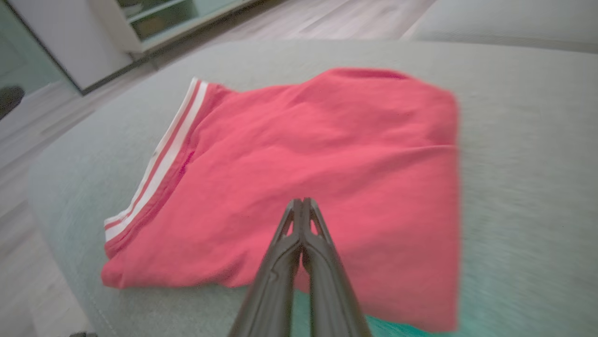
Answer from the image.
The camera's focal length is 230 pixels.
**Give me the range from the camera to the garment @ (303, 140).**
Somewhere near 156 millimetres.

